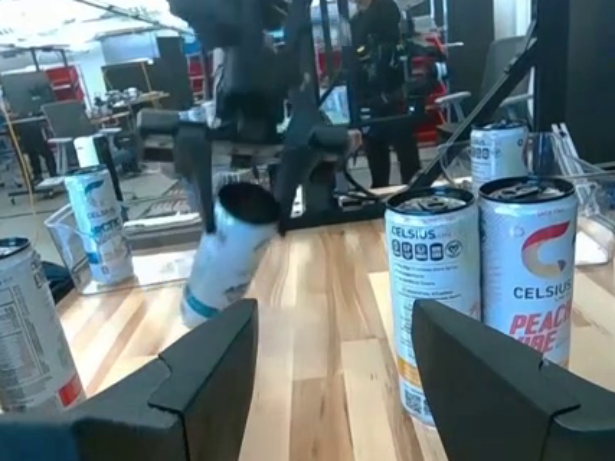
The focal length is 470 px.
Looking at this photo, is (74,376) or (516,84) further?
(516,84)

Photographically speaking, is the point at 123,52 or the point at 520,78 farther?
the point at 123,52

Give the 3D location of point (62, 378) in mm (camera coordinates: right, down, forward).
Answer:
(-185, 112, 344)

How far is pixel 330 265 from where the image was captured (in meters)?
0.62

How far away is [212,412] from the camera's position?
0.07 metres

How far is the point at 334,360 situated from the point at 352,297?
4.74 inches

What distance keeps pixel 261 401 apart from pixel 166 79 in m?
4.11

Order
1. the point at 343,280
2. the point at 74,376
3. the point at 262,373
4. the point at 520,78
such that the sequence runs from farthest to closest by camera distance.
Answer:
the point at 520,78 → the point at 343,280 → the point at 262,373 → the point at 74,376

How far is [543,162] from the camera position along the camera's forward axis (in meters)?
0.71

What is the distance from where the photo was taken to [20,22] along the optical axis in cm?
381.0

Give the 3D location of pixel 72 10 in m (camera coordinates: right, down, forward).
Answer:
(-1.945, -1.818, 3.836)

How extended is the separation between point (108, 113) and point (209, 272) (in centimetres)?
413.5

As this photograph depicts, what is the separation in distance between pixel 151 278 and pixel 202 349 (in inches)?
23.92

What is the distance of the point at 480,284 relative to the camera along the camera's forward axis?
0.29m

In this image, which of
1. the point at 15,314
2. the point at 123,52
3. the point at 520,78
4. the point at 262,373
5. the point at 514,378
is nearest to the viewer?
the point at 514,378

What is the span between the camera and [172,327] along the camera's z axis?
50.7 centimetres

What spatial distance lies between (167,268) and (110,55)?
12.801 feet

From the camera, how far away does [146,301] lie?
582mm

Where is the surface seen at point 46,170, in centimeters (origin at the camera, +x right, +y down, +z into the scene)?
(-231.9, -53.1, 409.7)

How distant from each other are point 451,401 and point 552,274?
0.22m

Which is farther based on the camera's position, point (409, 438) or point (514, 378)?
point (409, 438)

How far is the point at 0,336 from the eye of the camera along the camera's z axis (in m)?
0.31

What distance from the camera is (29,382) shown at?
12.79 inches
